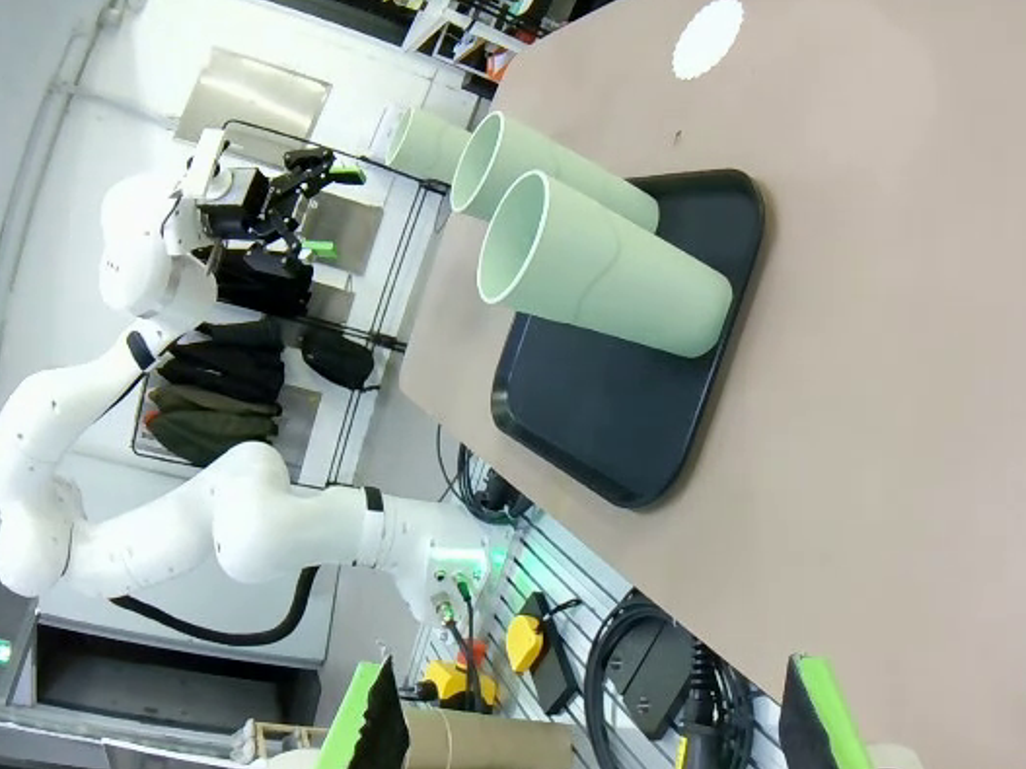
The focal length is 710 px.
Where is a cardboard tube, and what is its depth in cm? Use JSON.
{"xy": [456, 744], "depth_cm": 69.0}
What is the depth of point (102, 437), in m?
3.669
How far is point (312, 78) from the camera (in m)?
3.570
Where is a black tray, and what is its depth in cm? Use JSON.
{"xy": [606, 407], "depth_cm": 57.9}
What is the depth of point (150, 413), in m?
3.631
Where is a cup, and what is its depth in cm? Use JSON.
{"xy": [563, 261], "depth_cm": 39.1}
